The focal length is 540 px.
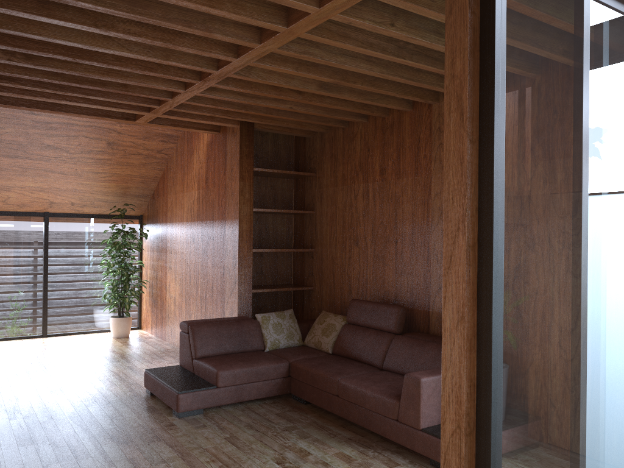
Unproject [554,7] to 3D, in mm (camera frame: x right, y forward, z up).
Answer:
(678, 1567, 667)

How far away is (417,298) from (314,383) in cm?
103

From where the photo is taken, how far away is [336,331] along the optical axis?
454cm

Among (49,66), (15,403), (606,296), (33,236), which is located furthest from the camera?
(33,236)

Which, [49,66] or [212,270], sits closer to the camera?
[49,66]

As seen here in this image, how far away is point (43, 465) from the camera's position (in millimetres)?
2970

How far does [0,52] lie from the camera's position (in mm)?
3171

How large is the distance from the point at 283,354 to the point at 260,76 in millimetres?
2211

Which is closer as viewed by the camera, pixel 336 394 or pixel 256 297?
pixel 336 394

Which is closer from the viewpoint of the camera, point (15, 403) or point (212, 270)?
point (15, 403)

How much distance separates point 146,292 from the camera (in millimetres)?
7208

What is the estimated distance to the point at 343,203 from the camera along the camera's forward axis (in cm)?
502

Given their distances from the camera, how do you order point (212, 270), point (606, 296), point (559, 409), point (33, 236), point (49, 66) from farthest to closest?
1. point (33, 236)
2. point (212, 270)
3. point (49, 66)
4. point (559, 409)
5. point (606, 296)

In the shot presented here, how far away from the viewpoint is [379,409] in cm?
335

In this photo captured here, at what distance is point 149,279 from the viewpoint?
7.10 metres

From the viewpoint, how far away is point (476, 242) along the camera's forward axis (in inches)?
68.9

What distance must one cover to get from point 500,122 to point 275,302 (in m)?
4.19

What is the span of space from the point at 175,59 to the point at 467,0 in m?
2.00

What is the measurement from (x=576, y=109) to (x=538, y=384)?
801 mm

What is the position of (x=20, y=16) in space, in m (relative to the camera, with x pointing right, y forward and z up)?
(-1.41, 2.54, 1.04)

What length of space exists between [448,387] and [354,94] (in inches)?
105

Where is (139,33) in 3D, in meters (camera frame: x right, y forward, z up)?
(-0.94, 2.80, 1.06)

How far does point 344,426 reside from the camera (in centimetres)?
363
